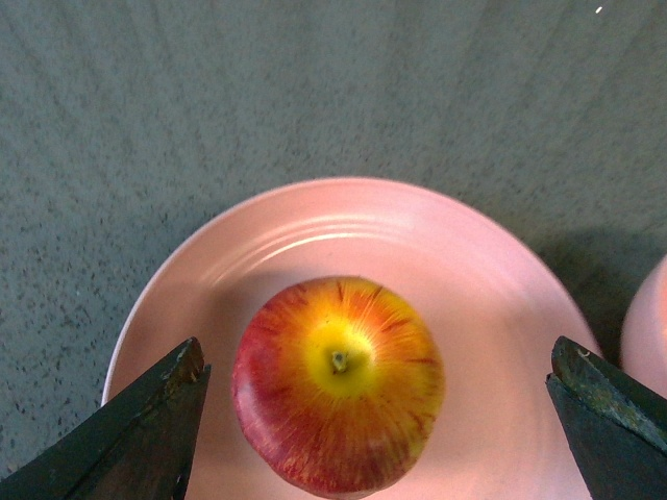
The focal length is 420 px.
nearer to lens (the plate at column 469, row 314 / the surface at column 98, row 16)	the plate at column 469, row 314
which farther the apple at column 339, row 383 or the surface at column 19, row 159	the surface at column 19, row 159
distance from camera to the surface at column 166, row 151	26 centimetres
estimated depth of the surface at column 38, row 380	18 centimetres
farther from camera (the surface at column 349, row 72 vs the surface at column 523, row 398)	the surface at column 349, row 72
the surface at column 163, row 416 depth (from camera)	8 centimetres
